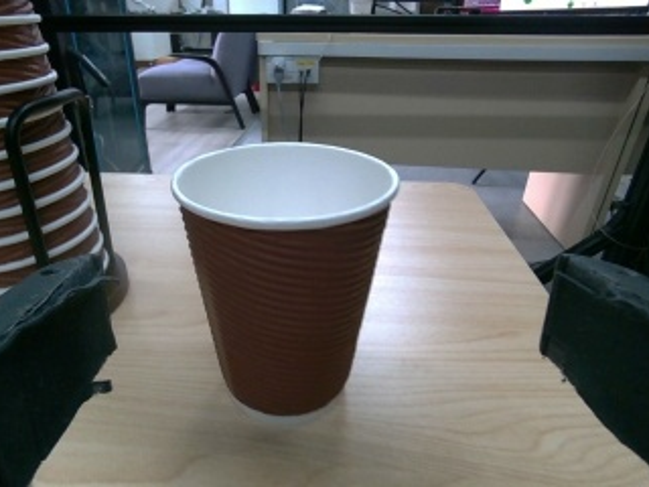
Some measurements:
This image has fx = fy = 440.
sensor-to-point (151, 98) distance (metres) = 3.12
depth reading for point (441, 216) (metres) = 0.41
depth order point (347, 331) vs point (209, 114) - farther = point (209, 114)
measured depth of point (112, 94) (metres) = 1.85
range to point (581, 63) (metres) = 1.41
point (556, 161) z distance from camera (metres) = 1.56
